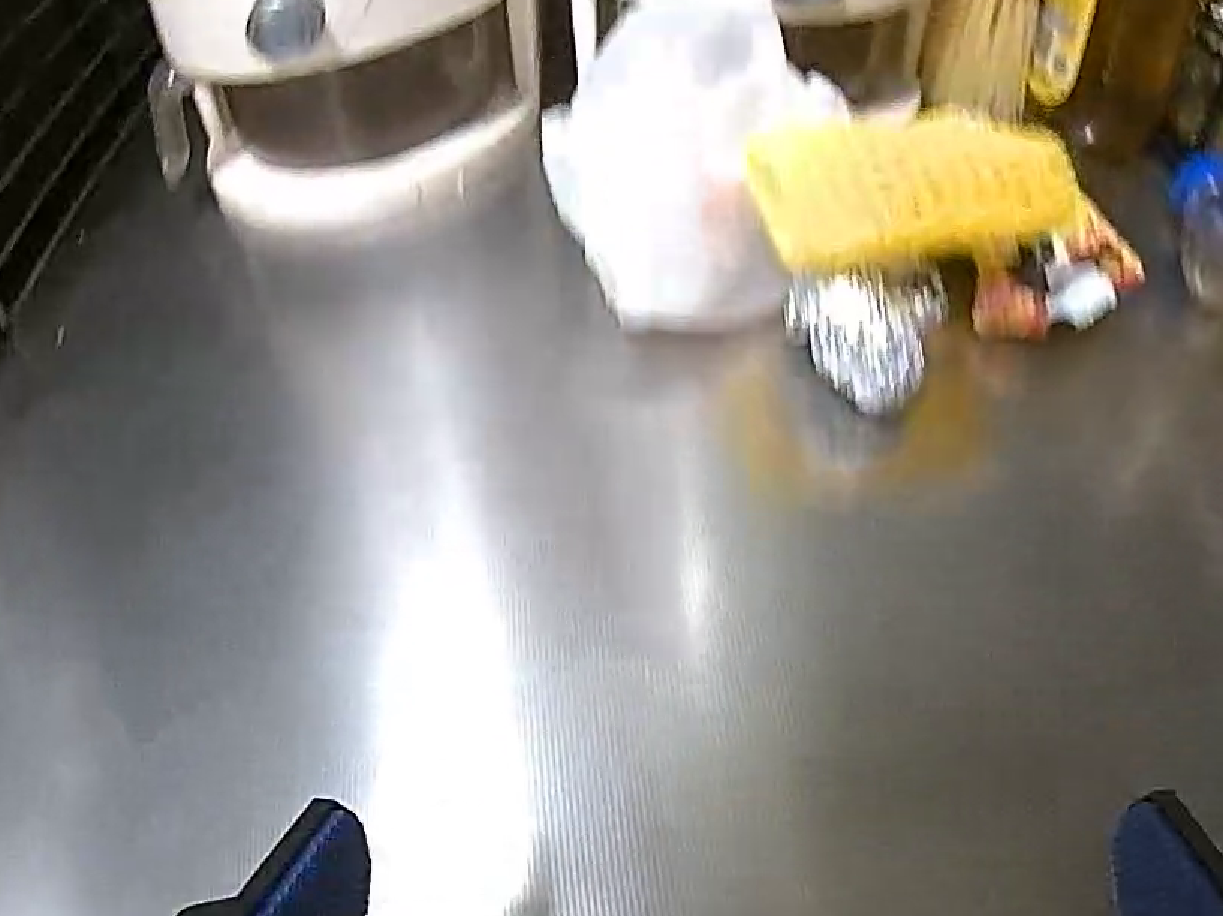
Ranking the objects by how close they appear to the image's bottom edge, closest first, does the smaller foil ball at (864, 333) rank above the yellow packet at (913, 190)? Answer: yes
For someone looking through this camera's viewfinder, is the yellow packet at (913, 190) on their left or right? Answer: right
